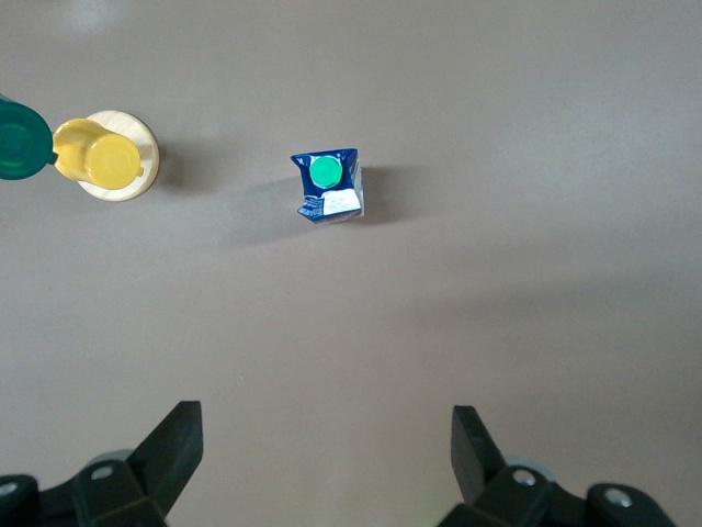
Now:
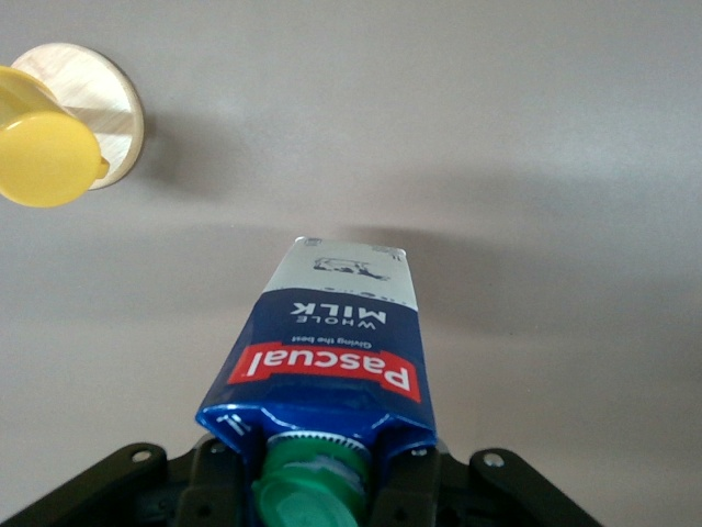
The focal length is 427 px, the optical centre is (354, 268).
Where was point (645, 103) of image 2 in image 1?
[471, 83]
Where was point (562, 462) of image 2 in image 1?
[485, 342]
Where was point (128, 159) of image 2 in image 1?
[152, 174]
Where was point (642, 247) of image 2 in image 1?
[496, 174]
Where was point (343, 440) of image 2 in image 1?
moved
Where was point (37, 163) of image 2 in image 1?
[108, 163]
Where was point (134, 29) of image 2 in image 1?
[147, 94]
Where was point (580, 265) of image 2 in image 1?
[459, 193]
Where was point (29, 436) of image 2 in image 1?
[99, 388]
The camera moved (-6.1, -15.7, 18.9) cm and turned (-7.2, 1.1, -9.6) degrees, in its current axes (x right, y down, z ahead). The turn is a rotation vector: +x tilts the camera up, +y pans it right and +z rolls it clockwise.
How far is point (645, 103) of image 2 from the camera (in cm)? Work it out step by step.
In image 1: (471, 83)
Lens distortion: small
Without the rotation = (471, 83) rotated by (7.2, -1.1, 9.6) degrees = (505, 40)
Disparity in x = 505 − 645 = -140 px
Pixels from centre = 505 − 354 = 151 px
Depth = (focal length × move right − pixels from centre × move ahead) / disparity = (427 × (-6.1) − 151 × 18.9) / (-140) = (-2604.7 − 2853.9) / (-140) = -5458.6 / (-140) = 39.0 cm
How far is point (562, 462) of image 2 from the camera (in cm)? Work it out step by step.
In image 1: (485, 342)
Lens distortion: small
Without the rotation = (485, 342) rotated by (7.2, -1.1, 9.6) degrees = (465, 307)
Disparity in y = 307 − 462 = -155 px
Pixels from centre = 307 − 268 = 39 px
Depth = (focal length × move down − pixels from centre × move ahead) / disparity = (427 × (-15.7) − 39 × 18.9) / (-155) = (-6703.9 − 737.1) / (-155) = -7441 / (-155) = 48.0 cm
